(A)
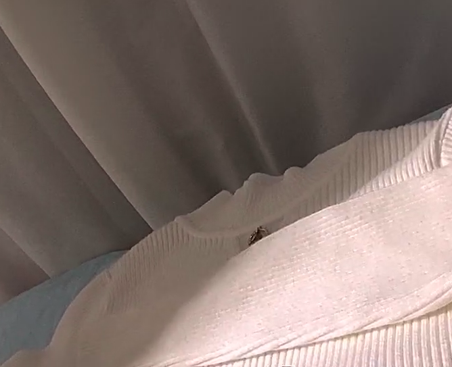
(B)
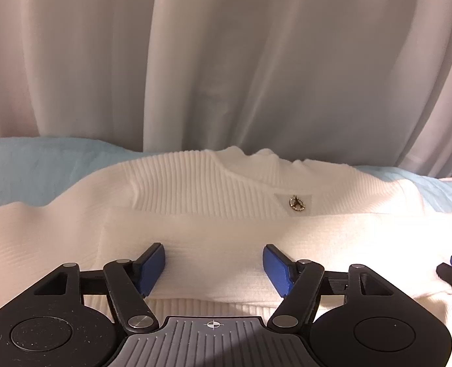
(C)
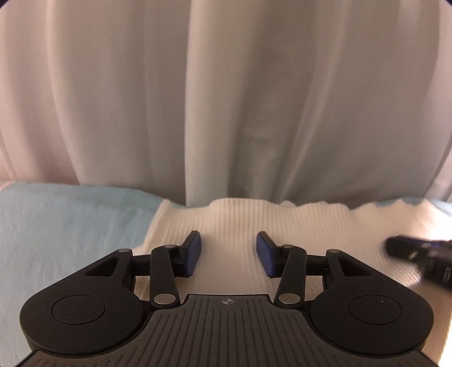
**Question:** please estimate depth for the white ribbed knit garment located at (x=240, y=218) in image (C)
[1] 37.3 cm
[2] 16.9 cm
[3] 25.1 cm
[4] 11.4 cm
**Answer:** 2

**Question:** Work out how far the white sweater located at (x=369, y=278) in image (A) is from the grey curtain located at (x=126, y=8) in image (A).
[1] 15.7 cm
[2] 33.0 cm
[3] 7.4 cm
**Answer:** 2

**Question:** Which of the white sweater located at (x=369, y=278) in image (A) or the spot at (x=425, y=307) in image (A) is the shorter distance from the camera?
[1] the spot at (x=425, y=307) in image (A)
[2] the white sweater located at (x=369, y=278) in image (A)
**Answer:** 1

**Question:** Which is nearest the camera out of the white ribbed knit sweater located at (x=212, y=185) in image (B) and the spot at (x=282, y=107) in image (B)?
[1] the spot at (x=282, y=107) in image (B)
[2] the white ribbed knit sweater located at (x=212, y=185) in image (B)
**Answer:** 2

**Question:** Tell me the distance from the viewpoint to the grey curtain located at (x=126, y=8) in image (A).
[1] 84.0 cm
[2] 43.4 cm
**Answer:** 2

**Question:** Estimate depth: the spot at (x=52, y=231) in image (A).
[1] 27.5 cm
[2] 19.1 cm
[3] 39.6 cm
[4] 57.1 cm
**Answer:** 4

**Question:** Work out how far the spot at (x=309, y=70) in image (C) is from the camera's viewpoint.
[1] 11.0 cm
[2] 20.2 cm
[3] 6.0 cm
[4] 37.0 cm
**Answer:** 2

